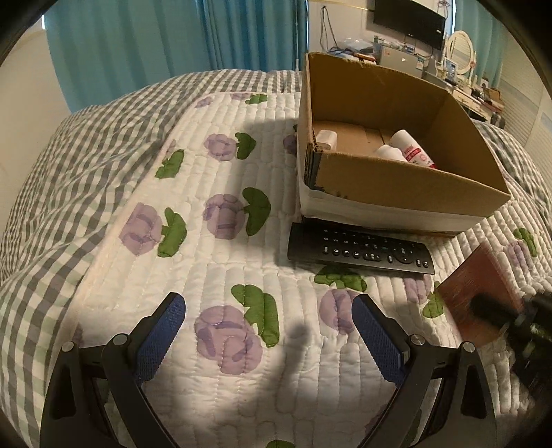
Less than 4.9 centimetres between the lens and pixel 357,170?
nope

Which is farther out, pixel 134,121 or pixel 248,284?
pixel 134,121

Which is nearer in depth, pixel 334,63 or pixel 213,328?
pixel 213,328

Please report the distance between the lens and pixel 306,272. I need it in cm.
18.4 centimetres

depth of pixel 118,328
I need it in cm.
9.6 centimetres

